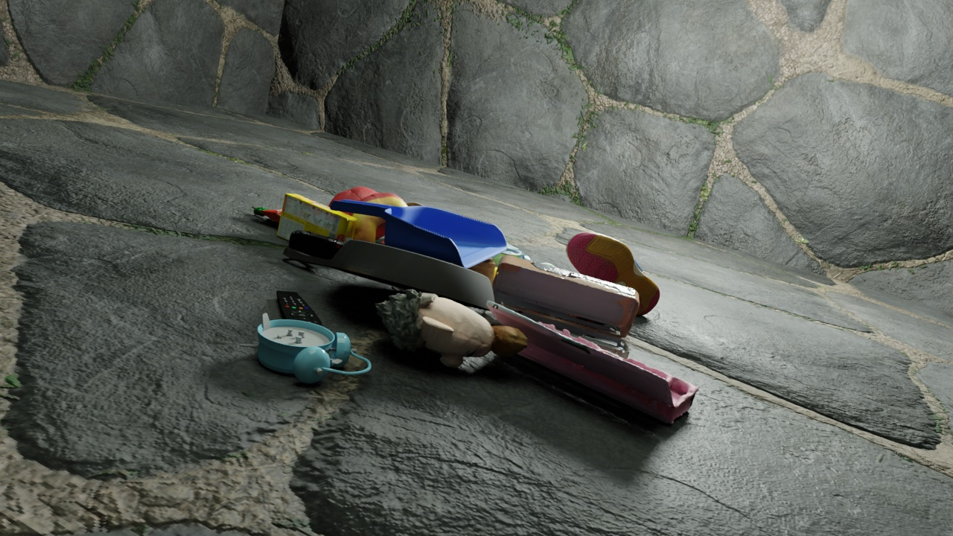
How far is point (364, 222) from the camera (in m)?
1.148
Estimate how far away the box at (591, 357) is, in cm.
81.3
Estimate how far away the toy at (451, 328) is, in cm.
77.7
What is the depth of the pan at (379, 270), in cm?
94.7
